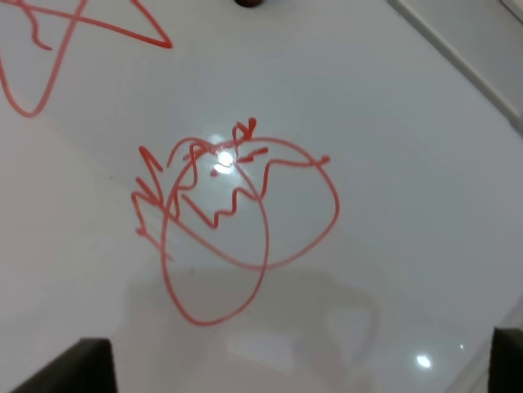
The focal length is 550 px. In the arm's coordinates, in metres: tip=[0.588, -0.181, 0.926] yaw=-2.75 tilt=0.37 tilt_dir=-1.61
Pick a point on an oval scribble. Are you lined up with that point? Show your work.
Oval scribble: at (234, 220)
Going straight down, the gripper lands at: (225, 253)
Gap right in the picture: about 0.005 m
Gap up in the picture: about 0.018 m
Picture right, in the arm's axes = (cos(yaw), sin(yaw)) = (cos(-2.75), sin(-2.75)) = (-0.924, -0.382)
Picture up, in the arm's axes = (-sin(yaw), cos(yaw)) = (0.382, -0.924)
Move = gap right * picture right + gap up * picture up = 0.005 * (-0.924, -0.382) + 0.018 * (0.382, -0.924) = (0.002, -0.019) m
New position = tip + move = (0.588, -0.181) + (0.002, -0.019) = (0.590, -0.200) m
Distance to move = sqrt(0.002^2 + (-0.019)^2) = 0.019 m
Lined up (within 0.02 m)? 0.019 < 0.02, so yes
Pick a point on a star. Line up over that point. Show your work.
Star: at (47, 46)
Going straight down, the gripper lands at: (225, 253)
Gap right in the picture: about -0.088 m
Gap up in the picture: about 0.106 m
Picture right, in the arm's axes = (cos(yaw), sin(yaw)) = (cos(-2.75), sin(-2.75)) = (-0.924, -0.382)
Picture up, in the arm's axes = (-sin(yaw), cos(yaw)) = (0.382, -0.924)
Move = gap right * picture right + gap up * picture up = -0.088 * (-0.924, -0.382) + 0.106 * (0.382, -0.924) = (0.122, -0.064) m
New position = tip + move = (0.588, -0.181) + (0.122, -0.064) = (0.710, -0.245) m
Distance to move = sqrt(0.122^2 + (-0.064)^2) = 0.138 m
Lined up already (within 0.02 m)? 0.138 >= 0.02, so no
